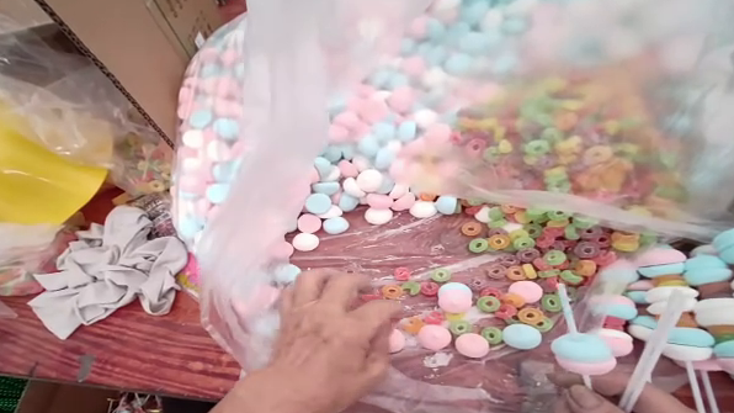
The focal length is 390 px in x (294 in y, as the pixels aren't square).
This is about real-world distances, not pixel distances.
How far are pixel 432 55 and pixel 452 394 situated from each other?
408 millimetres

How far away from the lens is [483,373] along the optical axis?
277 millimetres

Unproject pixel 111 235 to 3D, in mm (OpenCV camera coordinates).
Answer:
(-271, 41, 380)

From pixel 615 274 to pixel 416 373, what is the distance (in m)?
0.184

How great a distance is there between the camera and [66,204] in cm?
37.9

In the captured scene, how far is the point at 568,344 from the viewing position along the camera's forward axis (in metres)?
0.222

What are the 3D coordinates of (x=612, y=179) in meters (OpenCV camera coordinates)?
(0.192, -0.022, 0.345)

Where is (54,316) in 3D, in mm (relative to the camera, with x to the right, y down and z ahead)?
(-323, 147, 342)

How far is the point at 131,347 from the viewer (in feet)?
1.060

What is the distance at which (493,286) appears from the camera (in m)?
0.339

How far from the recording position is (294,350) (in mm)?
222

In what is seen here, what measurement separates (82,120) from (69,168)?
0.206 ft

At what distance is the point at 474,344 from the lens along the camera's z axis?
0.293 m

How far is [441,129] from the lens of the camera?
387mm

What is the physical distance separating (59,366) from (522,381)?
42.6 centimetres

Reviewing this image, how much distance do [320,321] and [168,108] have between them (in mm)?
323

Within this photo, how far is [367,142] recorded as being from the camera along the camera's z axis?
1.263 ft
